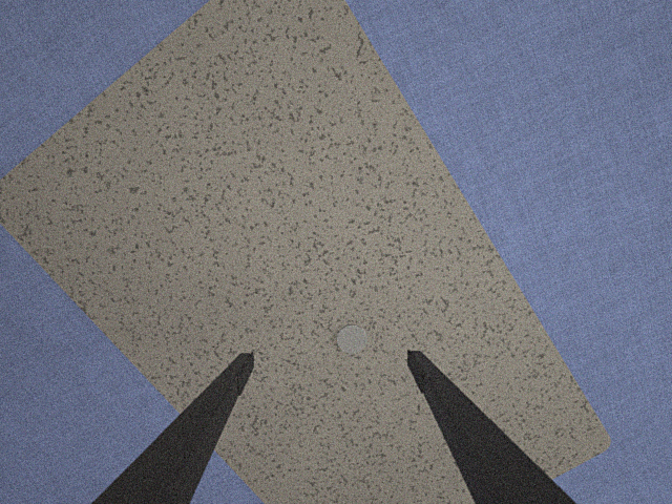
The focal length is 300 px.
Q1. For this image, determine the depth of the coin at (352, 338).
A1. Depth: 22.1 centimeters.

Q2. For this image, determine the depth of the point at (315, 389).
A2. Depth: 23.1 centimeters.

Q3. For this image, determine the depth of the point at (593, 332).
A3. Depth: 22.5 centimeters.

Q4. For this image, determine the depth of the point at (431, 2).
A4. Depth: 18.0 centimeters.

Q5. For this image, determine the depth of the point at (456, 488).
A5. Depth: 25.2 centimeters.

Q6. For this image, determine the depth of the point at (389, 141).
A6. Depth: 19.5 centimeters.

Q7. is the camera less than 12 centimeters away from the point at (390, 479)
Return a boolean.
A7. False

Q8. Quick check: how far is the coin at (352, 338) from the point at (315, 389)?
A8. Approximately 5.2 centimeters.

